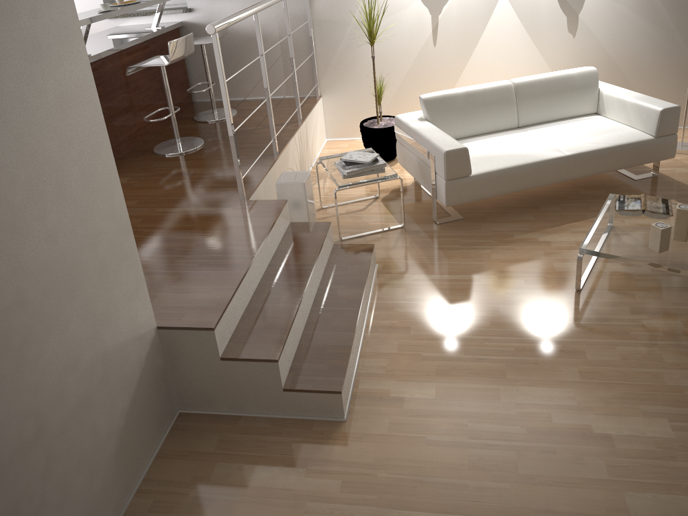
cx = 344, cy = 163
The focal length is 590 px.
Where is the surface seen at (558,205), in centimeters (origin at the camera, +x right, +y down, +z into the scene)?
(148, 29, 407)

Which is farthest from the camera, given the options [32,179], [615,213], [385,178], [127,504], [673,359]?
[385,178]

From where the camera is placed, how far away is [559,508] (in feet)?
6.61

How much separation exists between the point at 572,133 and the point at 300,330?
100 inches

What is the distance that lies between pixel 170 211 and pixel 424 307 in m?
1.58

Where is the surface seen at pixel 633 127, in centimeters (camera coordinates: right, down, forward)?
(209, -26, 424)

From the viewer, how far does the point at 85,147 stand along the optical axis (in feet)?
6.55

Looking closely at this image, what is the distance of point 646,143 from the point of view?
4.04 m

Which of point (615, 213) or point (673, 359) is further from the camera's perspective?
point (615, 213)

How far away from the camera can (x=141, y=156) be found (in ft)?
14.7

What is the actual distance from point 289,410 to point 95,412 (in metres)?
0.81

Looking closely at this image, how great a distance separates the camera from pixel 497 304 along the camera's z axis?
3.10 metres

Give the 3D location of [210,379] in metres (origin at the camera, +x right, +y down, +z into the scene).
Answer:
(-0.57, 0.92, 2.50)

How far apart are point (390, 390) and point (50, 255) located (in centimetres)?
154

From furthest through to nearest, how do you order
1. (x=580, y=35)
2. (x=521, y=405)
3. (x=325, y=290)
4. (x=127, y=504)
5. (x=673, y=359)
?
1. (x=580, y=35)
2. (x=325, y=290)
3. (x=673, y=359)
4. (x=521, y=405)
5. (x=127, y=504)

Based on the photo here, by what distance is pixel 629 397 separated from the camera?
7.99 ft

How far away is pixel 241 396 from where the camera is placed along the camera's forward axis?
2.51 meters

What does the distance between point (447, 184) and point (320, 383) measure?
1662mm

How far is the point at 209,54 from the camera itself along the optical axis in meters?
5.65

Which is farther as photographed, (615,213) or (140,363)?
(615,213)

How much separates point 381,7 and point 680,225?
272cm

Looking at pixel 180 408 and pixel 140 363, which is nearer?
pixel 140 363

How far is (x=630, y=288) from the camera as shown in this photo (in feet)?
10.2
